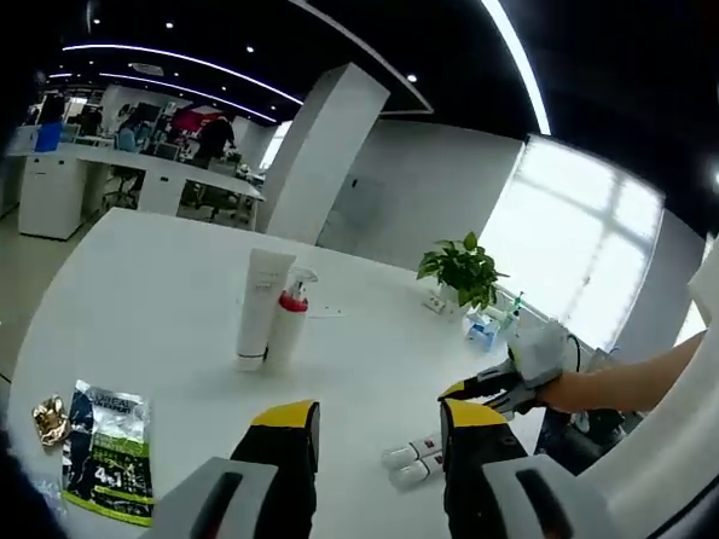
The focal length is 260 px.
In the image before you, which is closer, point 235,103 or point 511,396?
point 511,396

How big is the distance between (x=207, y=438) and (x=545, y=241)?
2639mm

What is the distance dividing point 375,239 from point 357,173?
115.8 centimetres

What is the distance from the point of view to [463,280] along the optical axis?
1.006m

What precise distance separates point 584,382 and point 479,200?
2.567m

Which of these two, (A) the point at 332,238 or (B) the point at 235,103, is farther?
(B) the point at 235,103

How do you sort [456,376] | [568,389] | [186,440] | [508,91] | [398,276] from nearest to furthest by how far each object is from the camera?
1. [186,440]
2. [568,389]
3. [456,376]
4. [398,276]
5. [508,91]

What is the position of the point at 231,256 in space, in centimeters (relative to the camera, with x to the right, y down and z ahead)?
(-37.6, -4.1, 68.4)

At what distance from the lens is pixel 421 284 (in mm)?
1482

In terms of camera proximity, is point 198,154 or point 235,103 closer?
point 198,154

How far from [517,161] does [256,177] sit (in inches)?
167.72

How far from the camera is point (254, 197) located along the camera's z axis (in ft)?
7.114

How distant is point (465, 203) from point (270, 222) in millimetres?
2098

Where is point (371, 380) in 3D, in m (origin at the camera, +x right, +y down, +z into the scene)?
(0.021, 0.205, 0.444)

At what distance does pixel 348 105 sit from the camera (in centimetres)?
241.0

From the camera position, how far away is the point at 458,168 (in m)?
2.614

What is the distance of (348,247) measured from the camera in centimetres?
350.7

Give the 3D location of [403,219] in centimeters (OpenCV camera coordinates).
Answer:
(51.8, -60.7, 301.0)

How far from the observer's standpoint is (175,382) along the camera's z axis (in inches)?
9.55

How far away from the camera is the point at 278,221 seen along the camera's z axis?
2640 millimetres

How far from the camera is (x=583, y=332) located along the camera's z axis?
1565 mm

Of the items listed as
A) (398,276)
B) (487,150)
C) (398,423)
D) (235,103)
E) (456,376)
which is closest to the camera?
(398,423)

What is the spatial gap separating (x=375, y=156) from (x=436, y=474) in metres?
3.737
